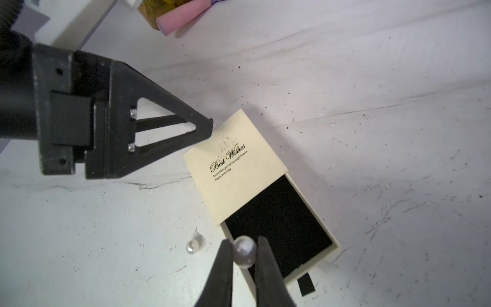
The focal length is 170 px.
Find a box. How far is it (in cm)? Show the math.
Position in the image: (256, 201)
Edge pixels: (222, 229), (290, 177)
Span in the image = √((290 − 222)² + (229 − 177)²) = 86 px
Real span ≈ 7.7 cm
Distance = focal length × real span ÷ span in the image = 170 × 7.7 ÷ 86 = 15.2 cm
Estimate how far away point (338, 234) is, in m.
0.155
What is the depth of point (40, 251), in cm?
24.4
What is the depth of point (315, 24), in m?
0.238
